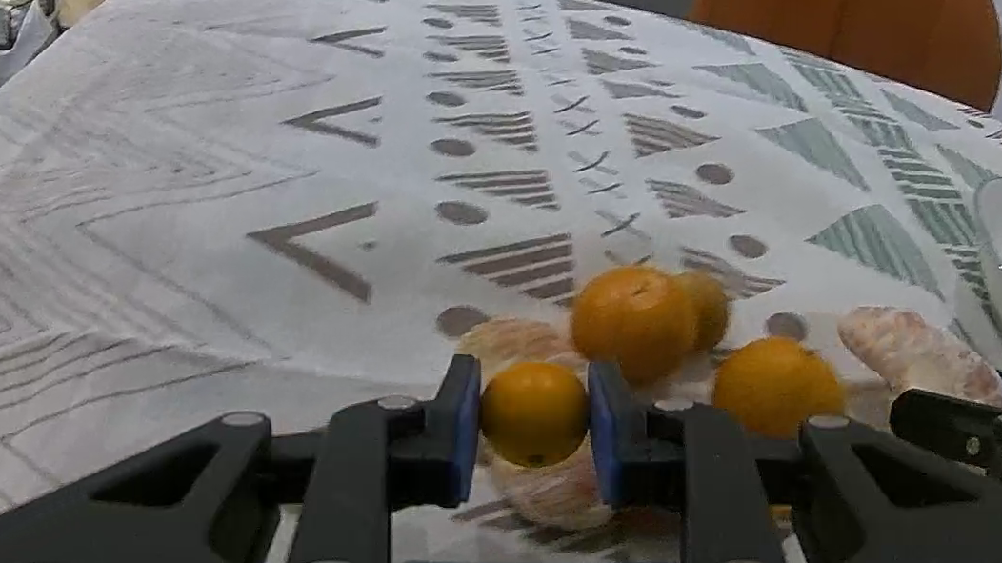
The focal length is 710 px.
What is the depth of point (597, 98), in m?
0.36
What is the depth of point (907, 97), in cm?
53.5
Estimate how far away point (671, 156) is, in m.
0.34
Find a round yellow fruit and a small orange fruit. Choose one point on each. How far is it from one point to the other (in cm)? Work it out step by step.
Round yellow fruit: pixel (707, 293), depth ≈ 23.8 cm
Small orange fruit: pixel (632, 315), depth ≈ 20.8 cm
Gap across the image ≈ 3.0 cm
Depth gap = 23.8 − 20.8 = 3.0 cm
Distance = √(gap across the image² + depth gap²) = √(3.0² + 3.0²) = 4.2 cm
